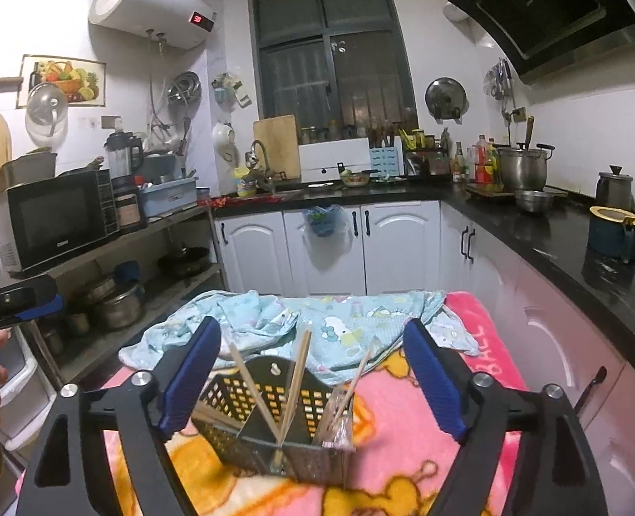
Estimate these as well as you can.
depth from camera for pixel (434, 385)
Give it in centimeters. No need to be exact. 9 centimeters
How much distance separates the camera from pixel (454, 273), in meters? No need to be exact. 1.14 meters
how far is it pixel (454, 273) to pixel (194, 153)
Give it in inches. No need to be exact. 70 inches
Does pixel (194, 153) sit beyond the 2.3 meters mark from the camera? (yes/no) no
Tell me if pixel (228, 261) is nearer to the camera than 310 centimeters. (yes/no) yes
